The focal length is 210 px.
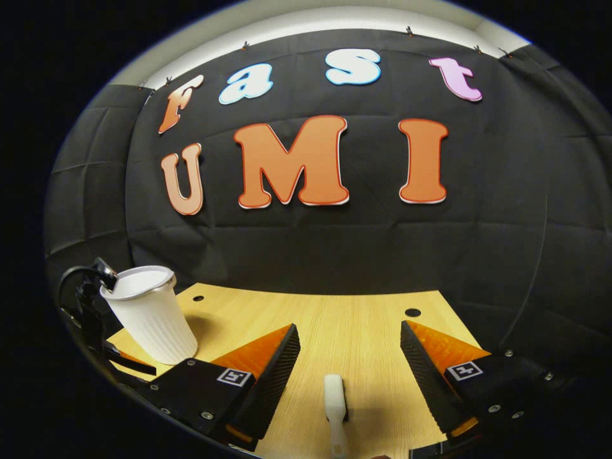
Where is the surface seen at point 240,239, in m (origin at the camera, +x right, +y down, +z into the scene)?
(-0.232, 0.037, 0.689)

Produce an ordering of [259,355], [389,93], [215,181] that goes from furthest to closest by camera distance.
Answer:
[215,181] > [389,93] > [259,355]

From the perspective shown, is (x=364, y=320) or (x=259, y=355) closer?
(x=259, y=355)

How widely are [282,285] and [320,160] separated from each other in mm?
497

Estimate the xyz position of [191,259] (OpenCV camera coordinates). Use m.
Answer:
(-0.502, 0.141, 0.778)

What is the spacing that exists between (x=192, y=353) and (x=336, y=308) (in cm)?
46.3

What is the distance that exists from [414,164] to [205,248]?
0.81 metres

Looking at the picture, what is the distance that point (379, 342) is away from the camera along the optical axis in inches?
16.00

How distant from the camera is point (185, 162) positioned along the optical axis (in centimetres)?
63.2

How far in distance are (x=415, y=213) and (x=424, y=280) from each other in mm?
283

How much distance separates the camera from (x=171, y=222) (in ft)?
2.41

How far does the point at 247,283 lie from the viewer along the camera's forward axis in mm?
747

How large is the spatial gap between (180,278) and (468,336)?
1.14m

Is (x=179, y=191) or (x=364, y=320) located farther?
(x=179, y=191)

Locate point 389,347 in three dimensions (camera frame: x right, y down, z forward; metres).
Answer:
(0.185, 0.322, 0.380)

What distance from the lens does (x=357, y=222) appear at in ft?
1.97

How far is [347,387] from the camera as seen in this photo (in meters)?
0.28

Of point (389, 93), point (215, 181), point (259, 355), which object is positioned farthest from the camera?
point (215, 181)

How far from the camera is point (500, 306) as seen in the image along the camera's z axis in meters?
0.51

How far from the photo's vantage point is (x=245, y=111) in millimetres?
555

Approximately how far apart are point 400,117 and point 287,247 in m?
0.59

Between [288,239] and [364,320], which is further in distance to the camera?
[288,239]

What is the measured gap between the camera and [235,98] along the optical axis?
1.804 ft
